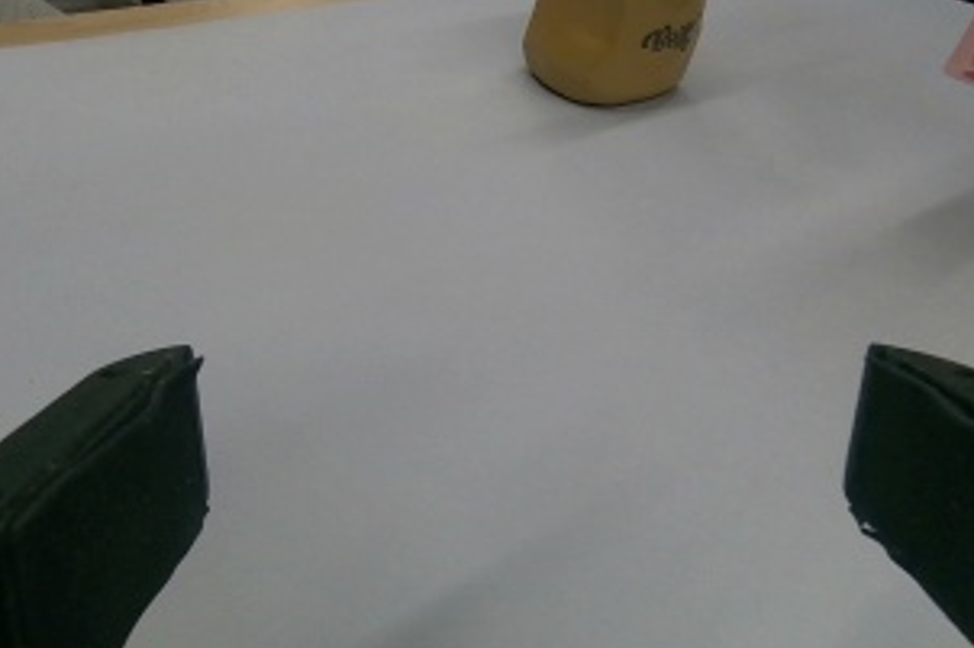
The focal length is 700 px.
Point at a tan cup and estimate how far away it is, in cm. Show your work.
Position in the image: (614, 20)
Endpoints: (530, 25), (698, 25)
Apparent span = 698 − 530 = 168 px
True span ≈ 7.8 cm
Depth = focal length × true span ÷ apparent span = 700 × 7.8 ÷ 168 = 32.5 cm
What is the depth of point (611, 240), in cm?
25.6
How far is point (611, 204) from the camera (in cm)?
27.5
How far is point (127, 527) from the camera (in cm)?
7.4
